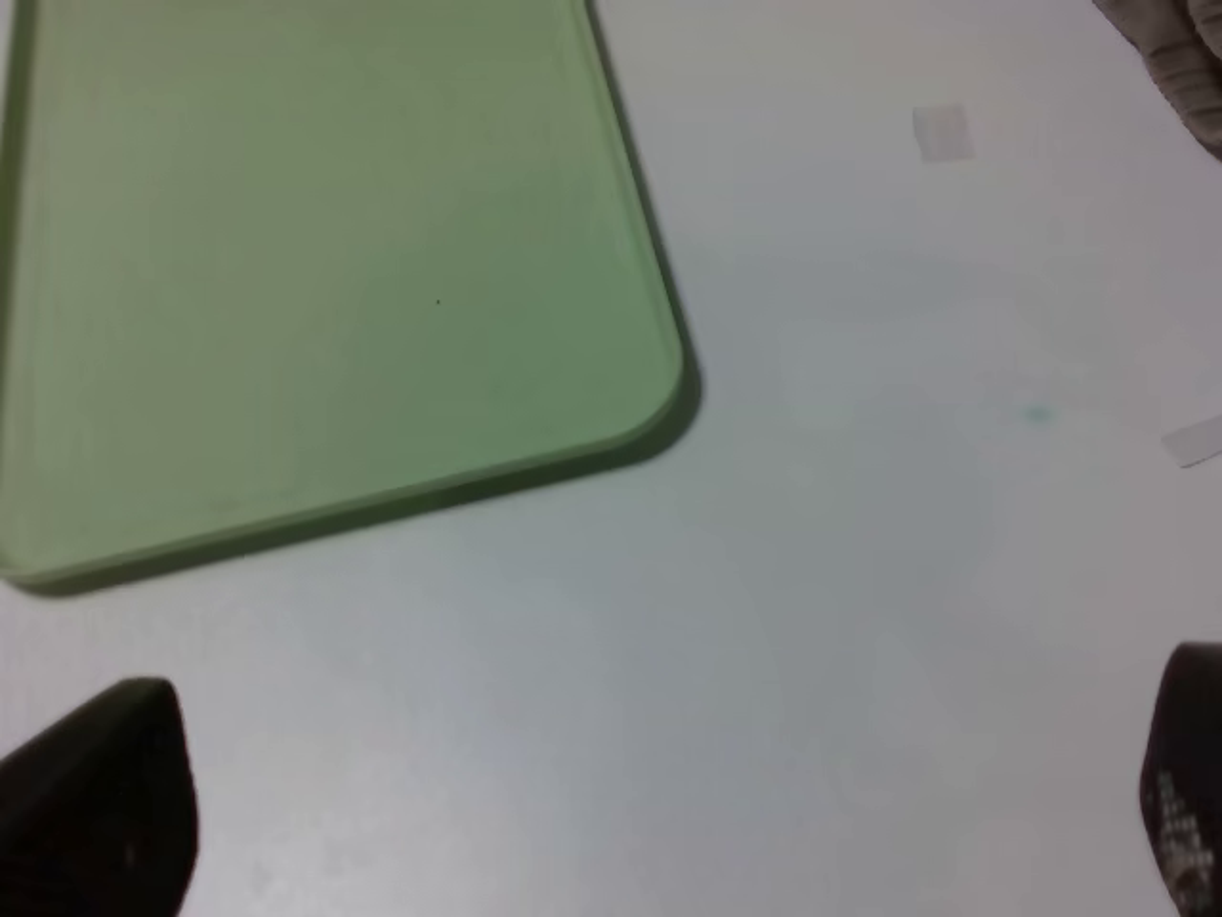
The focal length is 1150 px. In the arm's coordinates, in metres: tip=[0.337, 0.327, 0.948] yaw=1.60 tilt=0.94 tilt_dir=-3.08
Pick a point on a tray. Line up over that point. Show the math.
Tray: at (337, 277)
Spot straight below the gripper: below the picture
Gap right in the picture ≈ -0.121 m
Gap up in the picture ≈ 0.256 m
Picture right, in the arm's axes = (cos(yaw), sin(yaw)) = (cos(1.60), sin(1.60)) = (-0.029, 1.000)
Picture up, in the arm's axes = (-sin(yaw), cos(yaw)) = (-1.000, -0.029)
Move = gap right × picture right + gap up × picture up = -0.121 × (-0.029, 1.000) + 0.256 × (-1.000, -0.029) = (-0.252, -0.128) m
New position = tip + move = (0.337, 0.327) + (-0.252, -0.128) = (0.085, 0.199) m
Length of the move = √((-0.252)² + (-0.128)²) = 0.283 m
Lined up before moving (within 0.02 m)? 0.283 ≥ 0.02, so no
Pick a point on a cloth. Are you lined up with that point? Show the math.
Cloth: at (1177, 33)
Spot straight below the gripper: below the picture
Gap right in the picture ≈ 0.202 m
Gap up in the picture ≈ 0.327 m
Picture right, in the arm's axes = (cos(yaw), sin(yaw)) = (cos(1.60), sin(1.60)) = (-0.029, 1.000)
Picture up, in the arm's axes = (-sin(yaw), cos(yaw)) = (-1.000, -0.029)
Move = gap right × picture right + gap up × picture up = 0.202 × (-0.029, 1.000) + 0.327 × (-1.000, -0.029) = (-0.333, 0.193) m
New position = tip + move = (0.337, 0.327) + (-0.333, 0.193) = (0.004, 0.520) m
Length of the move = √((-0.333)² + 0.193²) = 0.385 m
Lined up (within 0.02 m)? 0.385 ≥ 0.02, so no
